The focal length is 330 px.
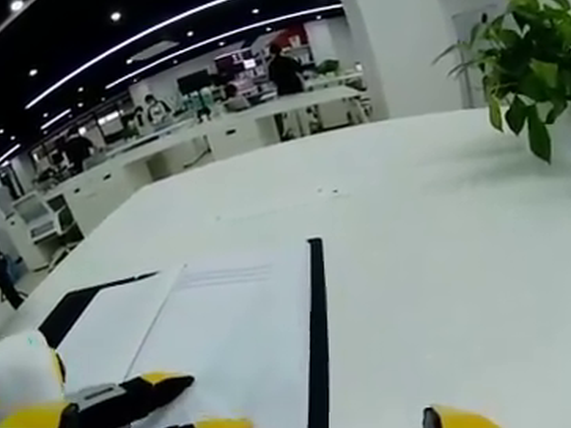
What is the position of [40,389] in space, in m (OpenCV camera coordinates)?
(-0.124, 0.085, 0.116)

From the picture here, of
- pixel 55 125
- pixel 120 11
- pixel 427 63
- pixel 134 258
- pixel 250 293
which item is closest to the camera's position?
pixel 250 293

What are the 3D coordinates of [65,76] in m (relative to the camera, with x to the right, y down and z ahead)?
(-3.584, -2.546, 4.414)

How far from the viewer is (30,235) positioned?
8.715ft

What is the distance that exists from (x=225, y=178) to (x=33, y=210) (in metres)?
2.903

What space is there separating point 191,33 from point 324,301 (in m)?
6.790

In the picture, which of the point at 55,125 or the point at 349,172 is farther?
the point at 55,125

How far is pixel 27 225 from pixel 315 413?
360.6 cm

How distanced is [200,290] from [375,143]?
630 millimetres

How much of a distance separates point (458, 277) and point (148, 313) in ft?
1.202

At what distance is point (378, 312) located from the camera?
298 mm

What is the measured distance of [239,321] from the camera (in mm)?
322

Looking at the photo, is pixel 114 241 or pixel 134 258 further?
pixel 114 241

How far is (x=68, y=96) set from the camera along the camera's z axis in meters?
4.908

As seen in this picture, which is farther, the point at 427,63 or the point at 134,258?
the point at 427,63

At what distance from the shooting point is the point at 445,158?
632 mm

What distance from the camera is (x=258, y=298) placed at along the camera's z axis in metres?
0.352

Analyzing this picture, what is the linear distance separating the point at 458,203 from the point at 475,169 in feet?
0.531

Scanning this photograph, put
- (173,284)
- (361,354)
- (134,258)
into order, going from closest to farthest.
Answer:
(361,354)
(173,284)
(134,258)

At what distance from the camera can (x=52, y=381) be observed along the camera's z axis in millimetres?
124

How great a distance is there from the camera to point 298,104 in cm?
253.7

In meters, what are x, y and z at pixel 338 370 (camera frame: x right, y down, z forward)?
(0.046, 0.125, 0.246)

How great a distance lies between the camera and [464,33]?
267.7 centimetres
